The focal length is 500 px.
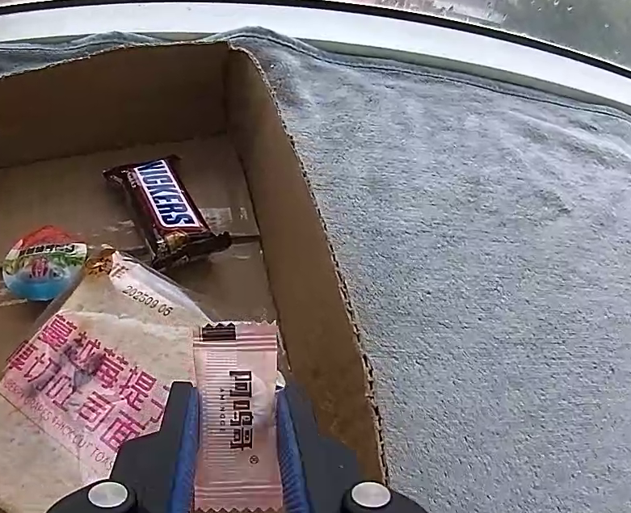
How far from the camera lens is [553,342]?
0.238m

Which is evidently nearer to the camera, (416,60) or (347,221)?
(347,221)

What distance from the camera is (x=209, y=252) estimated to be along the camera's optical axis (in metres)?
0.225

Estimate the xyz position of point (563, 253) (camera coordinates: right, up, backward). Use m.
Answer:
(0.150, 0.003, -0.274)

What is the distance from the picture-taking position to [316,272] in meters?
0.183

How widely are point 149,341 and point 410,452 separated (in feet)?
0.387

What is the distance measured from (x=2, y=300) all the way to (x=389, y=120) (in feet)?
0.836

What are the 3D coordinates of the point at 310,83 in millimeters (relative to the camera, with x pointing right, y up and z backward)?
(-1, 118, -328)

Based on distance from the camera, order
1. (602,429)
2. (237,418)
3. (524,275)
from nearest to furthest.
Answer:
(237,418), (602,429), (524,275)

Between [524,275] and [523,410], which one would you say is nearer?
[523,410]

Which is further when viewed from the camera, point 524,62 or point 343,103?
point 524,62

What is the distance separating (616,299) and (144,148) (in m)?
0.296

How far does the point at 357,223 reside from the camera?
0.265 metres

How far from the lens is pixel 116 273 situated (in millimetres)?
180

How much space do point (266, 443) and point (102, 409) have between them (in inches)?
2.62

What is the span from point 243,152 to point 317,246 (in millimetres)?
109

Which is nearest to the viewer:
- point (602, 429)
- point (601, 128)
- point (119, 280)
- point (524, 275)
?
point (119, 280)

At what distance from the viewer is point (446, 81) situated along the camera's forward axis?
356mm

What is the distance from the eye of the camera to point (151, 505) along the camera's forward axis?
0.072m

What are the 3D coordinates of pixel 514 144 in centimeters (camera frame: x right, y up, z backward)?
(14.1, 7.8, -32.5)

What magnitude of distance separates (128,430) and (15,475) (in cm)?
4.4

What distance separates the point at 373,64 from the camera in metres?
0.352

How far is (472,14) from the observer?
0.365 meters
